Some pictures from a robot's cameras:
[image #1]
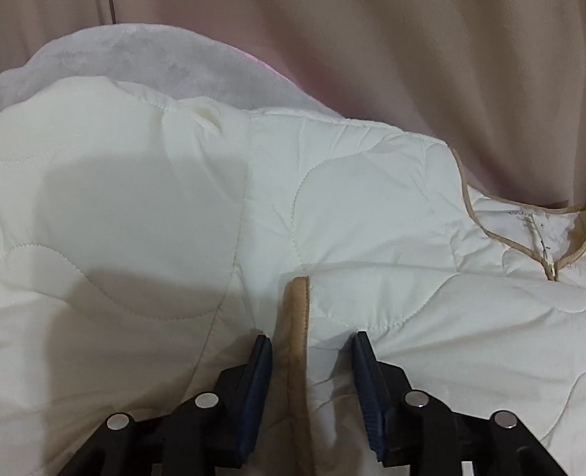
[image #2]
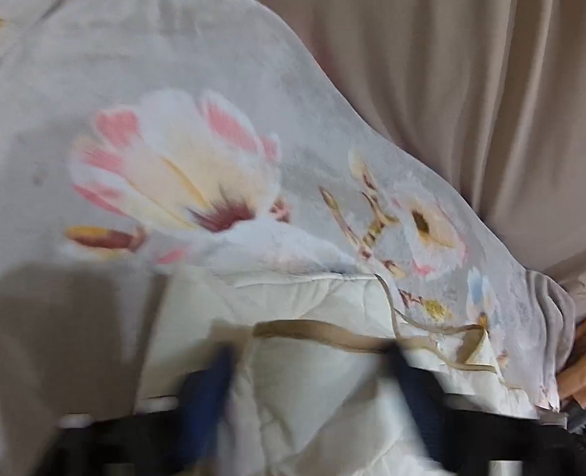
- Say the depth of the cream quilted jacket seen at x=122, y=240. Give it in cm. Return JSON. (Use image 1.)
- {"estimate_cm": 9.6}
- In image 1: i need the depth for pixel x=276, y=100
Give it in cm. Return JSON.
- {"estimate_cm": 20.8}
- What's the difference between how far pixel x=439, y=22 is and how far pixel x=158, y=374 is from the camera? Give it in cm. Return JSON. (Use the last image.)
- {"estimate_cm": 17.2}
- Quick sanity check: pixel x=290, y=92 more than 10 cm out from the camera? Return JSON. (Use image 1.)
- {"estimate": true}
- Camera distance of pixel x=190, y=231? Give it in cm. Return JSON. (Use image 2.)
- {"estimate_cm": 20.8}
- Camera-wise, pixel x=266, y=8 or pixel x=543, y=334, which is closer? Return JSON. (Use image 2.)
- {"estimate": "pixel x=266, y=8"}
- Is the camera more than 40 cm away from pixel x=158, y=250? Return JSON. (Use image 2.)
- {"estimate": false}
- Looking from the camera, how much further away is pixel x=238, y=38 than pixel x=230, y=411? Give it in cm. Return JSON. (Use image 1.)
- {"estimate_cm": 13.8}
